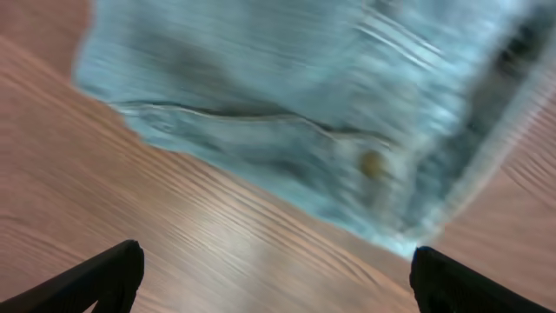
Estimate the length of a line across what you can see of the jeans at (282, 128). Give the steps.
Real span ≈ 29.6 cm
Opposite edges: (132, 128), (523, 128)
Span in the image = 523 - 132 = 391 px
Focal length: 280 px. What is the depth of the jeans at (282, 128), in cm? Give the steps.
Distance = focal length × real span / span in the image = 280 × 29.6 / 391 = 21.2 cm
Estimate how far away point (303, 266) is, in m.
0.255
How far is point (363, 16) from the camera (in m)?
0.188
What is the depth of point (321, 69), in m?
0.202
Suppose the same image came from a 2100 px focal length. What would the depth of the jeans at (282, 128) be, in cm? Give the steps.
Distance = focal length × real span / span in the image = 2100 × 29.6 / 391 = 159.0 cm
